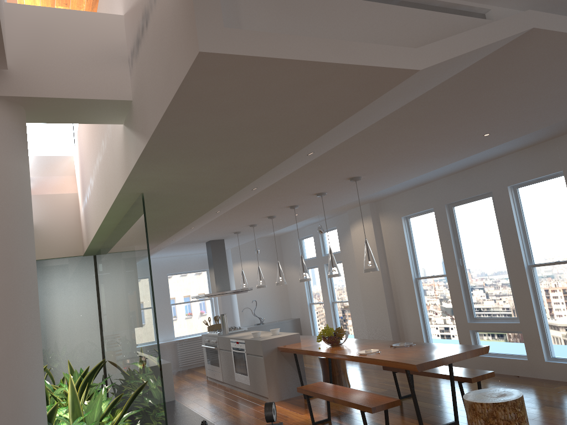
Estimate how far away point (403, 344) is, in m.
5.31
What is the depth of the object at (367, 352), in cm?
517.6
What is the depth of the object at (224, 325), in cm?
850.8
